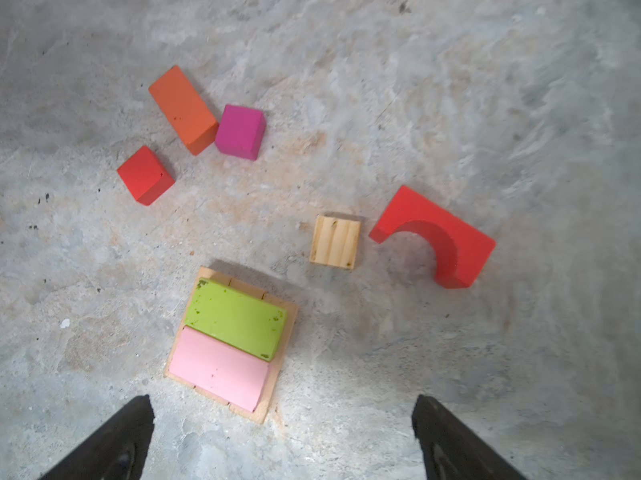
Identify which of the red block at pixel 461,245 and the pink brick at pixel 242,124 is farther from the gripper's fingertips.

The pink brick.

Of the lime-green brick at pixel 242,321 and the small tan block at pixel 336,232, which would the gripper's fingertips have to travel farther to reach?

The small tan block.

